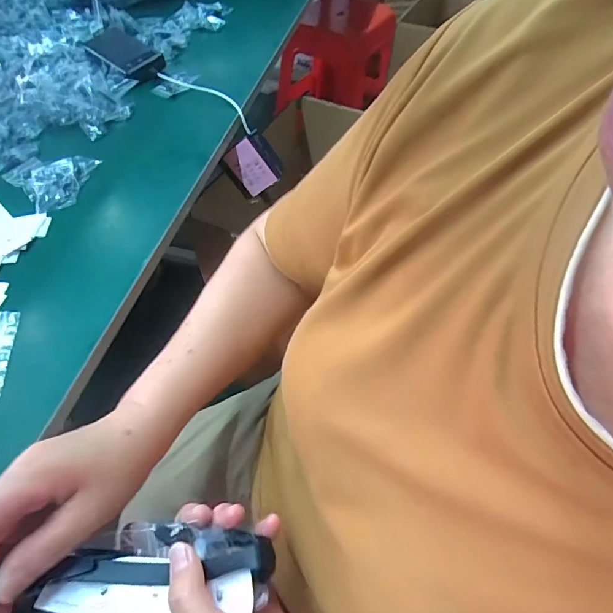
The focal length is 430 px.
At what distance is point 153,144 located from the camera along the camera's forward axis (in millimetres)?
586

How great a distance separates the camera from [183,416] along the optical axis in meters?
0.340

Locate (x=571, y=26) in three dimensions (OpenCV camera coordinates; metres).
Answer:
(0.108, -0.115, 0.180)

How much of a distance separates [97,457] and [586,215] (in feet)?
0.983

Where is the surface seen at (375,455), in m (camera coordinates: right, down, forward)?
(0.035, 0.077, 0.230)

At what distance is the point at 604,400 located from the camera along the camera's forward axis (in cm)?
15.5

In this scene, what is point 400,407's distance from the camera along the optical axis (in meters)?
0.217

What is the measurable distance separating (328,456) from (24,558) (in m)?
0.191

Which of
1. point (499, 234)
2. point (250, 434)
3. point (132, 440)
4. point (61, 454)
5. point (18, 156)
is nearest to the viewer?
point (499, 234)

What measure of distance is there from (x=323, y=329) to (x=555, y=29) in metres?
0.179

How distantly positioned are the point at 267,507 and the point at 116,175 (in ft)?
1.460

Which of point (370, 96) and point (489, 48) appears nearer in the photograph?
point (489, 48)

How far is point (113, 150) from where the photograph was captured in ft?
1.855

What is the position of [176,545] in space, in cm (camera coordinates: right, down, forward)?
(-8.4, 15.4, 27.5)

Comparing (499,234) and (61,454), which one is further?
(61,454)

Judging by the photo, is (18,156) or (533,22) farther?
(18,156)

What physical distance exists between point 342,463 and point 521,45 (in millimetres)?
222

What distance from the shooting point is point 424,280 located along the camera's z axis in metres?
0.209

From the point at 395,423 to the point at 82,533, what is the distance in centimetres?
21.1

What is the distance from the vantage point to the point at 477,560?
187mm

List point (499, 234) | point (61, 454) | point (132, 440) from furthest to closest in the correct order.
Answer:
point (132, 440) → point (61, 454) → point (499, 234)

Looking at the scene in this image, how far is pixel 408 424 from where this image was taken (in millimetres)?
214

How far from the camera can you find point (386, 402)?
0.224 meters
